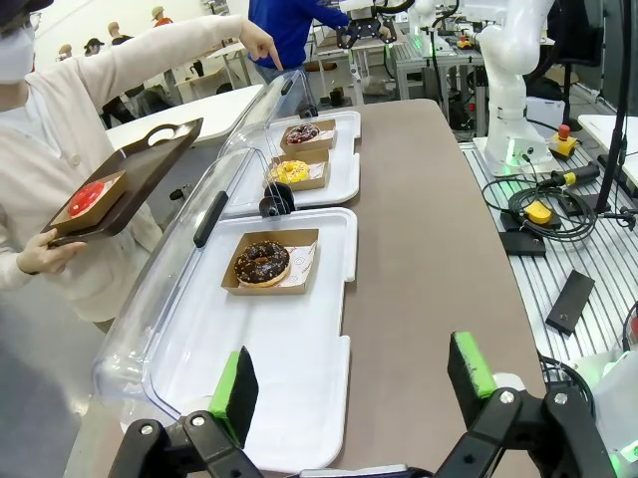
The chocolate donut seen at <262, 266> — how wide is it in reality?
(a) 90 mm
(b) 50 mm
a
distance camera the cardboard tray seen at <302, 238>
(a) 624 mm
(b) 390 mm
a
